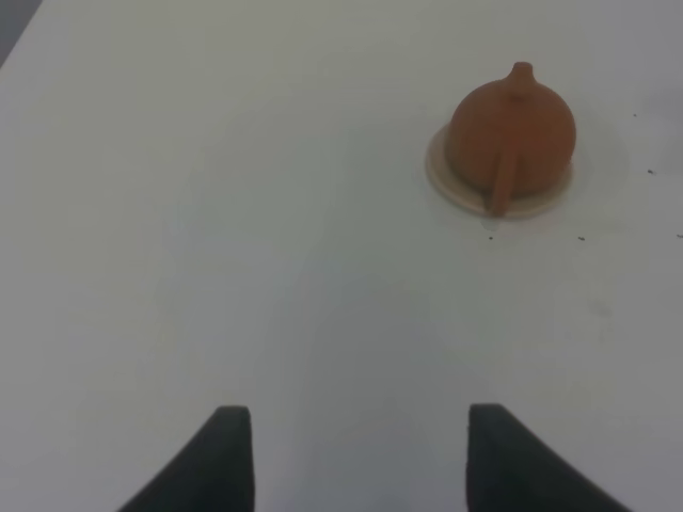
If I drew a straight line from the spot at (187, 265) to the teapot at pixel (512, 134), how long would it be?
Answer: 23.3 centimetres
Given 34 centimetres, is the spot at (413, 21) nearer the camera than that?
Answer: no
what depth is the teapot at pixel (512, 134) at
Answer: 43.8 centimetres
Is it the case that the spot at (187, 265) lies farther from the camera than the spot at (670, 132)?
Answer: no
